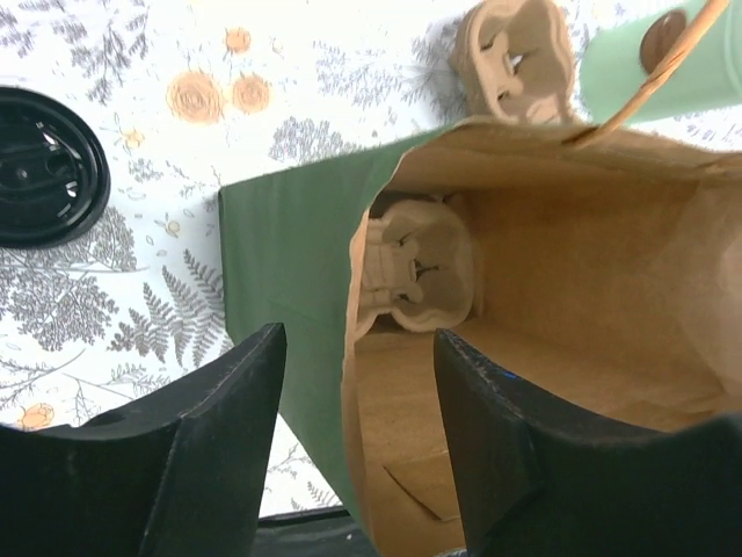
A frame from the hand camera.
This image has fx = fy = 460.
teleop check: sideways distance from claw to the black lid located at (x=55, y=176) (millimeters)? A rough figure will do.

Best guess: 184 millimetres left.

How far am I from the bag located at (x=601, y=246), measured at the fingertips (millimeters)? A rough figure will do.

202 millimetres from the fingertips.

Along the gripper's forward direction, how far do the fingertips have left to the black lid located at (x=55, y=176) (millimeters)? A rough figure will do.

Roughly 139 millimetres ahead of the tips.

